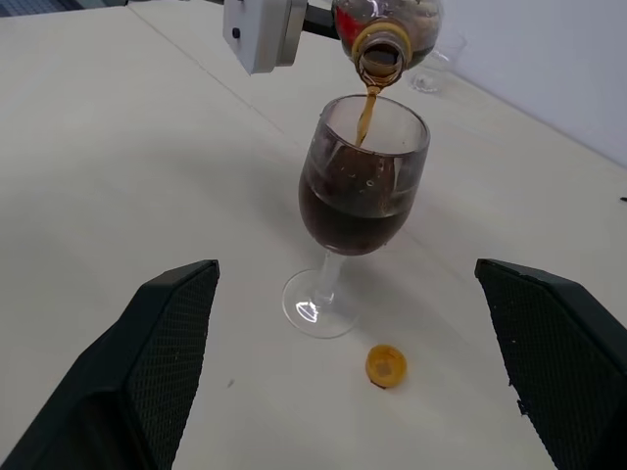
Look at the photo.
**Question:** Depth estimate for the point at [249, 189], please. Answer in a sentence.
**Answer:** The distance between the lens and the point at [249, 189] is 16.0 inches.

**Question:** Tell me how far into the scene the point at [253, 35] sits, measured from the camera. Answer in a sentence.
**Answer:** The distance between the lens and the point at [253, 35] is 7.7 inches.

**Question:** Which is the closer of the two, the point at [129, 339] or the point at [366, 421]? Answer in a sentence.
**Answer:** When the point at [129, 339] and the point at [366, 421] are compared by distance to the camera, the closer is the point at [129, 339].

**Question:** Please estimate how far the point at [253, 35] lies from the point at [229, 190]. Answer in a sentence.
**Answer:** The point at [253, 35] and the point at [229, 190] sit about 8.6 inches from each other.

